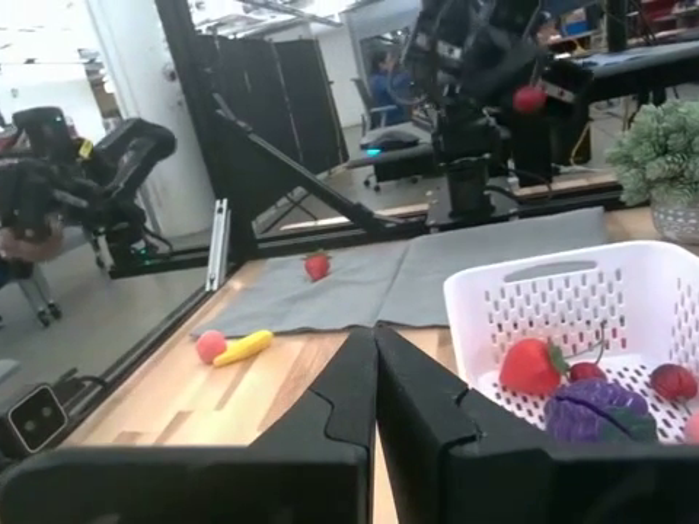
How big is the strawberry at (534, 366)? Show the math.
Actual size ~ 3.9 cm
Opposite edges: (525, 393), (545, 339)
Apparent size = sqrt((545 - 525)**2 + (393 - 339)**2) = 58 px
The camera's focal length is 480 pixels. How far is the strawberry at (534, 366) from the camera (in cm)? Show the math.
Distance from the camera = focal length * actual size / apparent size = 480 * 3.9 / 58 = 32.3 cm
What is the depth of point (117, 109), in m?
3.614
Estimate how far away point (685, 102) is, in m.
0.450
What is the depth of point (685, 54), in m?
0.891
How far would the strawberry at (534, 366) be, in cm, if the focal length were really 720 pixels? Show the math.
Distance from the camera = focal length * actual size / apparent size = 720 * 3.9 / 58 = 48.4 cm
